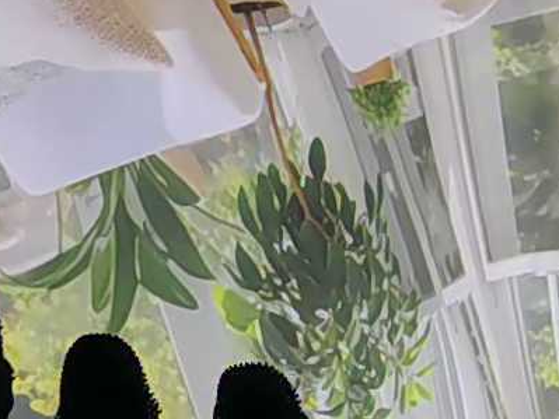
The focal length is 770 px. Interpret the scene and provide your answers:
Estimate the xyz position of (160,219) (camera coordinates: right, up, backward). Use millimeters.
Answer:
(-91, -8, -574)

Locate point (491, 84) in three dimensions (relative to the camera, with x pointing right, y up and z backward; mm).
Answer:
(272, 164, -1132)

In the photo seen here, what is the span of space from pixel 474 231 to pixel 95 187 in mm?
680

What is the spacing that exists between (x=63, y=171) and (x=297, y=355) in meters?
0.280

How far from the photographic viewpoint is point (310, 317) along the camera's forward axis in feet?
2.333

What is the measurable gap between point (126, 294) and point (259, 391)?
1.335ft

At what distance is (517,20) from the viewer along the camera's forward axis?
1.115 m

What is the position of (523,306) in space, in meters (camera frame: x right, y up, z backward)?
(0.319, -0.135, -1.128)

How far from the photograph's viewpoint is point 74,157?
0.521m

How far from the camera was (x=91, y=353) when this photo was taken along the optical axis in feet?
0.407

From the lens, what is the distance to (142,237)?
1.821ft

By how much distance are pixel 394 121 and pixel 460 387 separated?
0.325 metres

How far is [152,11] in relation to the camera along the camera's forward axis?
0.634 m

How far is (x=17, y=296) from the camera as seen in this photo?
45.7 cm

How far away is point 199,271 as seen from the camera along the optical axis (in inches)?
23.46

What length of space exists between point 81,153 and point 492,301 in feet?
2.316

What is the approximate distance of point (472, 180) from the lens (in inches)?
44.66
